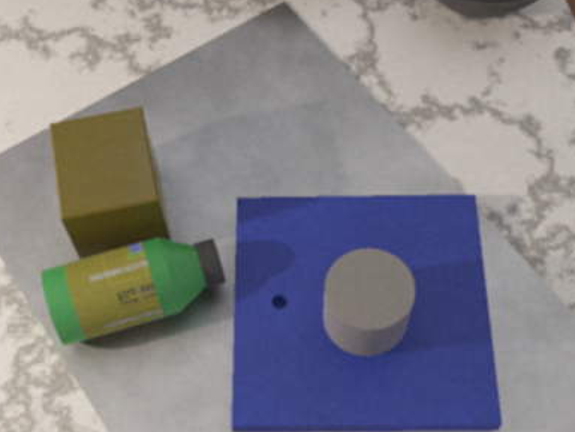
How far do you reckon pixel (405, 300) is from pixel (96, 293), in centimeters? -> 18.6
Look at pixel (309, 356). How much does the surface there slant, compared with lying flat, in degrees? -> 0
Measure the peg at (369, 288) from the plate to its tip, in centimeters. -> 4.1
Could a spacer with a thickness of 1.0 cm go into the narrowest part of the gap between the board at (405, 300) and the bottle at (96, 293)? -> No
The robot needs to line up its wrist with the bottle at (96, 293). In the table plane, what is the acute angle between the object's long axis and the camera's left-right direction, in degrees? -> 18
